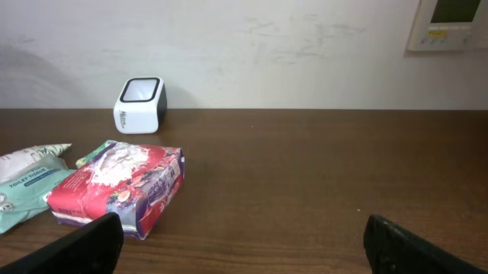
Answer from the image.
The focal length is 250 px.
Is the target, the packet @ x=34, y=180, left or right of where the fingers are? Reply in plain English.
From what I can see, left.

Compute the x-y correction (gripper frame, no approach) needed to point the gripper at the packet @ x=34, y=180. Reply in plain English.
Go 277 mm left and 117 mm down.

